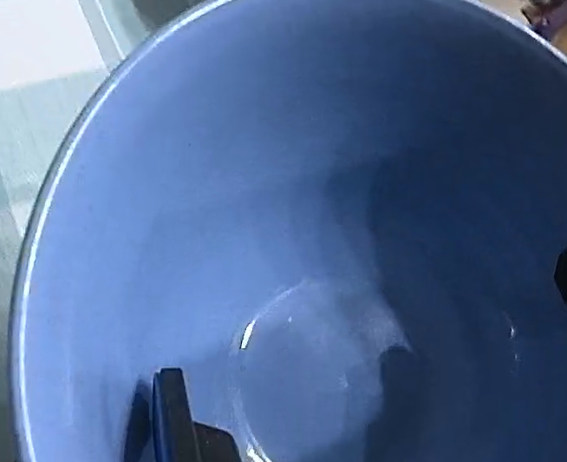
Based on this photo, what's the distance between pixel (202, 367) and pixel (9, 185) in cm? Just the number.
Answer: 17.0
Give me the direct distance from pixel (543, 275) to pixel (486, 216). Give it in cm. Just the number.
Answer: 2.7
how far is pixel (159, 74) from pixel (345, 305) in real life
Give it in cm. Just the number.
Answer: 9.9
